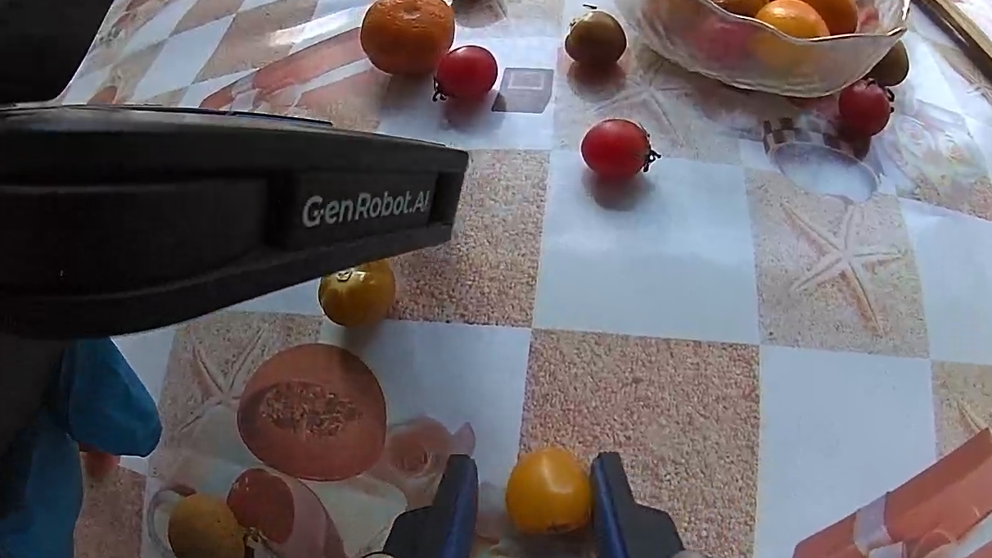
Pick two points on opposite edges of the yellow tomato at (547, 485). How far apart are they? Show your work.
Physical size: about 2.0 cm
Edge pixels: (545, 448), (551, 532)
Apparent size = sqrt((551 - 545)^2 + (532 - 448)^2) = 84 px
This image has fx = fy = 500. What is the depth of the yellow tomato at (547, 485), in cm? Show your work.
Depth = focal length * physical size / apparent size = 500 * 2.0 / 84 = 11.9 cm
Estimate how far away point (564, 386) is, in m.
0.136
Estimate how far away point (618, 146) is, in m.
0.141
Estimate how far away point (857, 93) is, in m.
0.140
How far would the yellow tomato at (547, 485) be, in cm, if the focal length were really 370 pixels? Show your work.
Depth = focal length * physical size / apparent size = 370 * 2.0 / 84 = 8.8 cm
